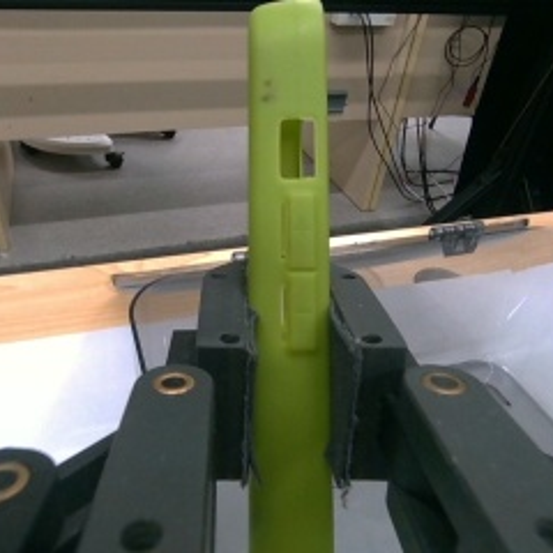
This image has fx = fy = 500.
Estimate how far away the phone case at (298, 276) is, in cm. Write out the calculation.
Real size ≈ 1.5 cm
Edges: (247, 276), (328, 276)
Size in pixels = 328 − 247 = 81 px
Depth = focal length × real size ÷ size in pixels = 500 × 1.5 ÷ 81 = 9.3 cm
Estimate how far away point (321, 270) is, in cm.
9.0
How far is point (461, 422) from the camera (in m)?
0.063
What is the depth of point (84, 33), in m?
1.143
